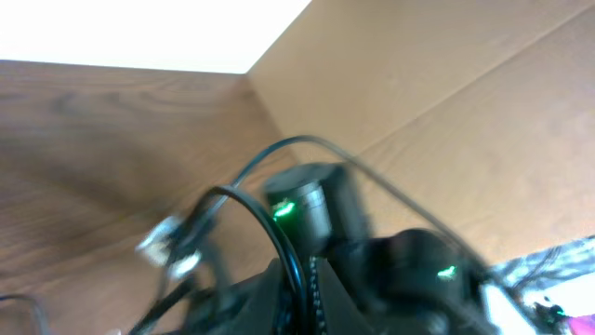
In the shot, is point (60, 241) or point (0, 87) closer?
point (60, 241)

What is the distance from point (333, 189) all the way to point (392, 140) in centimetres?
61.8

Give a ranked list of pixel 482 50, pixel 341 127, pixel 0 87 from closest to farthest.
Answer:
pixel 0 87 → pixel 482 50 → pixel 341 127

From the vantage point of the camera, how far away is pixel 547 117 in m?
0.610

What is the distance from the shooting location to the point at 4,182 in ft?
1.271

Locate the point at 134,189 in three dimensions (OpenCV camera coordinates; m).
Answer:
(-0.281, 0.036, 0.510)

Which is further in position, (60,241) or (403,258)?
(60,241)

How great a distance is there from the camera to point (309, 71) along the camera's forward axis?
2.771ft

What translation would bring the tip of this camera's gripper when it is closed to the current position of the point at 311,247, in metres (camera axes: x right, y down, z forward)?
(0.010, 0.022, 0.115)

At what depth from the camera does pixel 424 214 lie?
78.5 cm

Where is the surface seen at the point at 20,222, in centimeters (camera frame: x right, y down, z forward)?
(-35.4, 7.0, 38.0)

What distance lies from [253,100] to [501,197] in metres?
0.705

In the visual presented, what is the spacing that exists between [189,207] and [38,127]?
0.259 m

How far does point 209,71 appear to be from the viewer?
0.830 metres

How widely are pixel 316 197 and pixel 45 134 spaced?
46.9 centimetres

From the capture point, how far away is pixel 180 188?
579 millimetres

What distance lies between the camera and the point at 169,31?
61.1 cm

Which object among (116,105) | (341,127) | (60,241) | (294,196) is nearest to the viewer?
(294,196)

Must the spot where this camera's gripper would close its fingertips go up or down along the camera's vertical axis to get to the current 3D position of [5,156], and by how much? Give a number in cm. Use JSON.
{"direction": "up", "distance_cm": 4.9}

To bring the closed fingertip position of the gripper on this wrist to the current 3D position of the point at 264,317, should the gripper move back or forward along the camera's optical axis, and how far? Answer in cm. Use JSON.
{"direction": "back", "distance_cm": 3.5}

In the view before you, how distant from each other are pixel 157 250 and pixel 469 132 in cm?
69.7

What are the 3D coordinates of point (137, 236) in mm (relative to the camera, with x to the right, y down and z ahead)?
(-257, 109, 476)

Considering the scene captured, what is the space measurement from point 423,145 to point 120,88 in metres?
0.682

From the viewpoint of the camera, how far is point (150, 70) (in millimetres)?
670

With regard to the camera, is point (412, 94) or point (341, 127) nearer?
point (412, 94)

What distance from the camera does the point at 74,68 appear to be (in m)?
0.538

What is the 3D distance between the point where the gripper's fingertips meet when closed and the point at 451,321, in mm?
138
